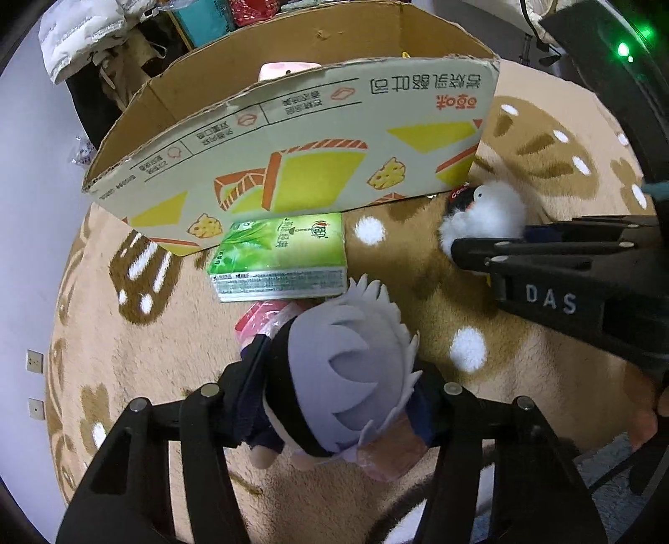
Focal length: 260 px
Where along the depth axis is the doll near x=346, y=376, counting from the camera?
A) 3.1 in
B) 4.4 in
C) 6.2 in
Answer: A
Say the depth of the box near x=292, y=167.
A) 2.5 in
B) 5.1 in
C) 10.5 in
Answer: B
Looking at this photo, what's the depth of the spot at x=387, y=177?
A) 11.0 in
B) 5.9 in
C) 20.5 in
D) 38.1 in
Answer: B
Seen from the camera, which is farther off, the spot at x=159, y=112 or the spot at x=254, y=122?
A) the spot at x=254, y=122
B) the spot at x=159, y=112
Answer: B
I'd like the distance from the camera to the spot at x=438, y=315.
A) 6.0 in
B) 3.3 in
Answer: A
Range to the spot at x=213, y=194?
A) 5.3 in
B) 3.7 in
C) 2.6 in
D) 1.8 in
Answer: A
